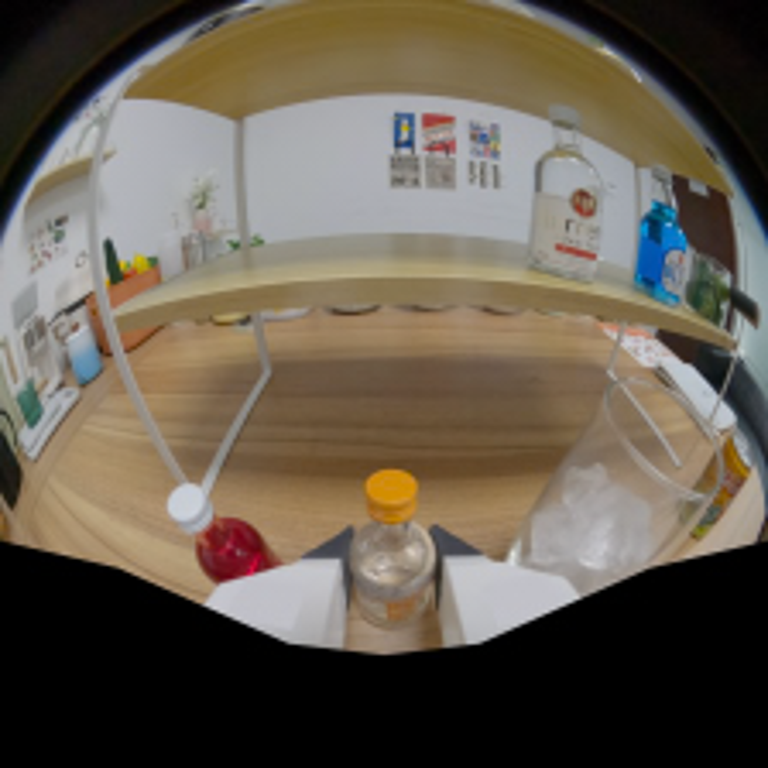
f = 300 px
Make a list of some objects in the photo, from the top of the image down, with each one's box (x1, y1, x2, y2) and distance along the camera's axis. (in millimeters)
- clear glass liquor bottle: [528, 106, 603, 281], 98 mm
- white flower vase: [192, 209, 213, 233], 992 mm
- wooden shelf: [113, 233, 734, 350], 112 mm
- red bottle with white cap: [168, 483, 281, 583], 102 mm

